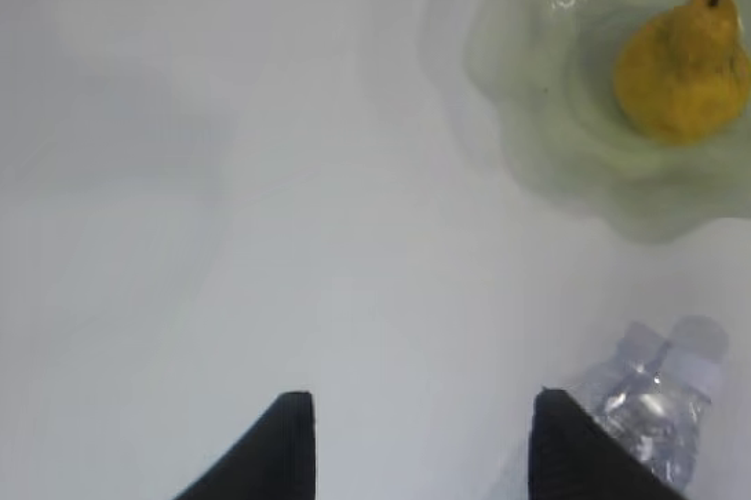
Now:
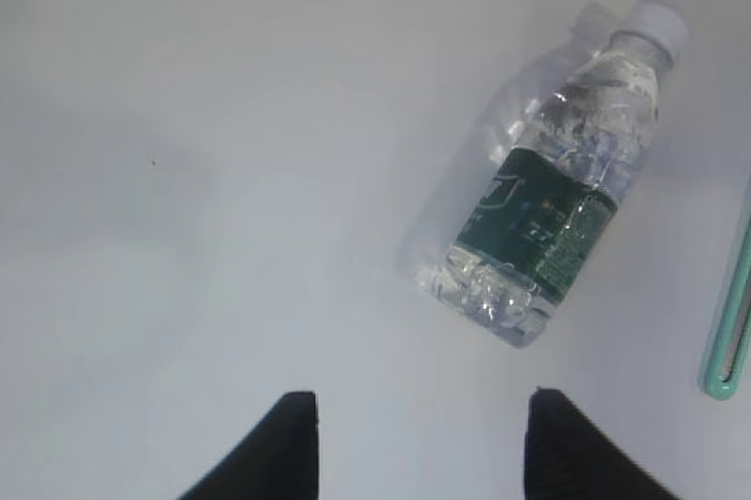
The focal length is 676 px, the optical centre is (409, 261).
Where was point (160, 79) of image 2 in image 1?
[247, 377]
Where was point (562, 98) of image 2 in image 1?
hidden
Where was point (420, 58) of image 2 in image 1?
[478, 365]
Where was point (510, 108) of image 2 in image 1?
hidden
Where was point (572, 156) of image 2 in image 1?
out of view
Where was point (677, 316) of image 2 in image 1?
out of view
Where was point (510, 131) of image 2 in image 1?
hidden
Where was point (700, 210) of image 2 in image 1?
out of view
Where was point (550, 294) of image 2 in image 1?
out of view
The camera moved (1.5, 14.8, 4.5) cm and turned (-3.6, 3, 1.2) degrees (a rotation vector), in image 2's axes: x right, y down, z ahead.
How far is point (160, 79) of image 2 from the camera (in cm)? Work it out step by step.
In image 1: (247, 377)
Lens distortion: small
With the camera's turn undone = (247, 377) rotated by (3.6, -3, -1.2) degrees = (213, 339)
Parallax in y = 339 - 79 = 260 px
Pixels from centre = 339 - 261 = 78 px
Depth = (focal length * move down - pixels from centre * move ahead) / parallax = (676 * 14.8 - 78 * 4.5) / 260 = (10004.8 - 351) / 260 = 9653.8 / 260 = 37.1 cm
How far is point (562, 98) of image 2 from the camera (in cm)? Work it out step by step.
In image 1: hidden, so can't triangulate
Depth by eye: about 32.8 cm
